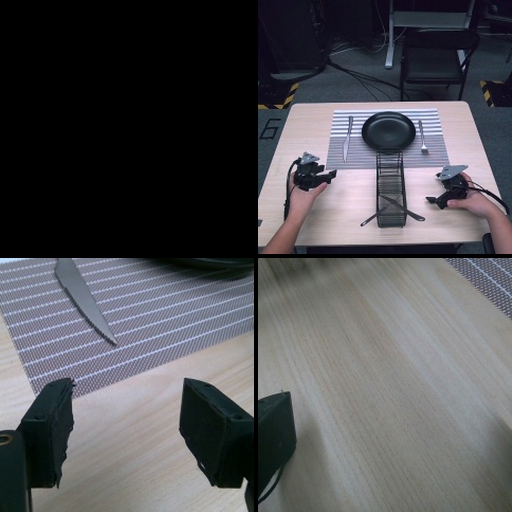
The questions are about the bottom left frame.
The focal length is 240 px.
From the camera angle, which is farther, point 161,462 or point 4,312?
point 4,312

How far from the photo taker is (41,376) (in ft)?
0.532

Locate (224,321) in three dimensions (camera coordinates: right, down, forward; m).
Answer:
(0.087, -0.057, 0.223)

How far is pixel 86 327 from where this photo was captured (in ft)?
0.625

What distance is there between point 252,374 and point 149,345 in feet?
0.278

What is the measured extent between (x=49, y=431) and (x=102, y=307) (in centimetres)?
15.5

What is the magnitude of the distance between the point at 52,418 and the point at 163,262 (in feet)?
0.754

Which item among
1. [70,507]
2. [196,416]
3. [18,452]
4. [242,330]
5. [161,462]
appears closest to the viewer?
[18,452]

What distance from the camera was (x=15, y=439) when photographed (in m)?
0.067

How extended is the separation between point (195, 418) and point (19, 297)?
0.574 feet

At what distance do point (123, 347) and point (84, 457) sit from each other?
0.088 m

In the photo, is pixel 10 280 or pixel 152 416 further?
pixel 10 280

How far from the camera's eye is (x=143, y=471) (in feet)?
0.476

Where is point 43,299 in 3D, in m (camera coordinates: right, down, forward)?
(-0.070, -0.072, 0.196)

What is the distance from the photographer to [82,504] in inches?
5.12

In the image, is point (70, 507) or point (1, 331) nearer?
point (70, 507)

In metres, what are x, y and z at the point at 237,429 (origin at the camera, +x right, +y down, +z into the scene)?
(0.033, 0.013, 0.075)

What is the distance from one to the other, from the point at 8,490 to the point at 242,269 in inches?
11.91

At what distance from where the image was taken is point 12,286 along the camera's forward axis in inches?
7.77

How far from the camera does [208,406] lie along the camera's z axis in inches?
3.33

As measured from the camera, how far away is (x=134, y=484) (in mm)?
140

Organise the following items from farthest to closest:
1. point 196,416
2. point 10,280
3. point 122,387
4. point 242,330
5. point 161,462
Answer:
point 242,330, point 10,280, point 122,387, point 161,462, point 196,416

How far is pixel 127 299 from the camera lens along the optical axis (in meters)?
0.214
